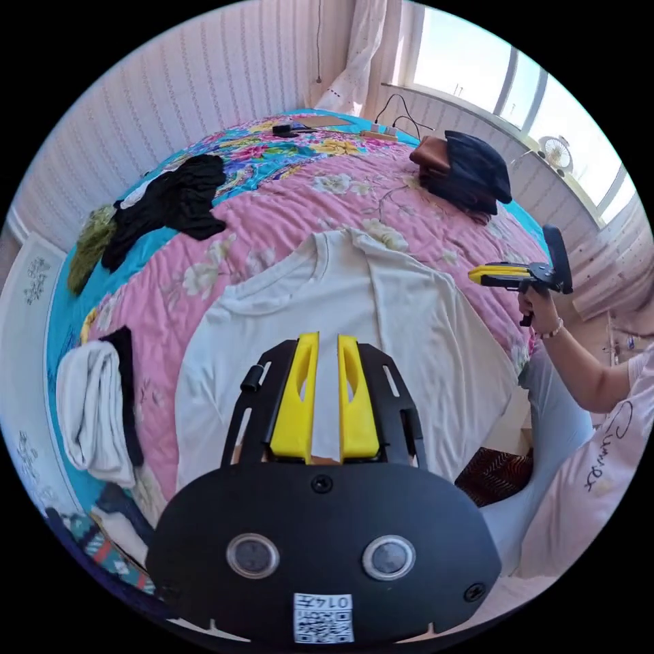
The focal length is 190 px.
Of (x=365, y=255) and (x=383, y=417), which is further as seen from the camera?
(x=365, y=255)

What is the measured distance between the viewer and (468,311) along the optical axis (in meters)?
0.38

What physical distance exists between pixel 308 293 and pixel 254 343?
0.15 meters

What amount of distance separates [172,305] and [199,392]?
23.1 centimetres

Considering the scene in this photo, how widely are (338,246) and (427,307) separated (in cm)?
25.1

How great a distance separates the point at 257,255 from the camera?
0.42 m

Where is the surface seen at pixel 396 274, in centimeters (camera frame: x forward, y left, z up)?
(40.6, -14.8, 13.0)

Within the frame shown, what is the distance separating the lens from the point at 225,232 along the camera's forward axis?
435 mm

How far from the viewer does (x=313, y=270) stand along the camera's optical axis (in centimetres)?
41.8

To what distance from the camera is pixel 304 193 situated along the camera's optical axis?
0.49m

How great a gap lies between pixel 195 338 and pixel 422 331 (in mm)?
450

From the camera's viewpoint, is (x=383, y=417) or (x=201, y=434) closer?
(x=383, y=417)

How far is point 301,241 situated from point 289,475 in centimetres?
47.5

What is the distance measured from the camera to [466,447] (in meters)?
0.29

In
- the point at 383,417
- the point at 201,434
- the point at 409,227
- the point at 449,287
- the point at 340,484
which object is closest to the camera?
the point at 340,484

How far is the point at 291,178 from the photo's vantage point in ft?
1.78

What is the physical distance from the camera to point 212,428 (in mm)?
285

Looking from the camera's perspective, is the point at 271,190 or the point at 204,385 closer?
the point at 204,385

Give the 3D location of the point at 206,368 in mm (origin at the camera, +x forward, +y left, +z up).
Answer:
(314, 236, -67)

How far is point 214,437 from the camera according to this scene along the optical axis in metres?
0.28

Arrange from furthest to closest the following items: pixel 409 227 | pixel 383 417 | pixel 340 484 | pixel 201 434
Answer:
pixel 409 227, pixel 201 434, pixel 383 417, pixel 340 484

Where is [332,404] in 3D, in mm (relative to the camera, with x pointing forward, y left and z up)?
(304, -3, -118)

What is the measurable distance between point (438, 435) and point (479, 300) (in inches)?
13.68
